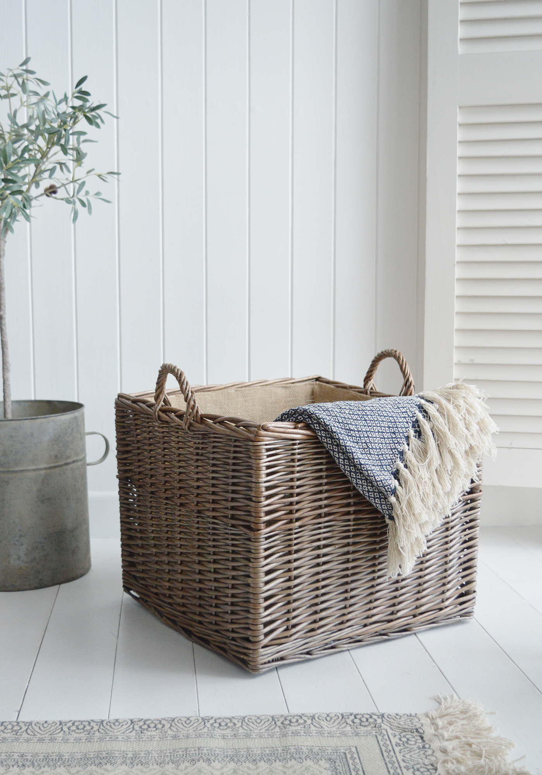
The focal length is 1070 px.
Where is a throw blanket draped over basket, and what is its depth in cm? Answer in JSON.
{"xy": [406, 457], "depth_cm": 182.0}
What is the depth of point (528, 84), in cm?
235.7
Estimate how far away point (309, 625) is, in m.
1.829
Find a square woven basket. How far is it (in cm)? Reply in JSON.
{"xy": [270, 527], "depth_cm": 174.7}
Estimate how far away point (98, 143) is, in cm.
248.7
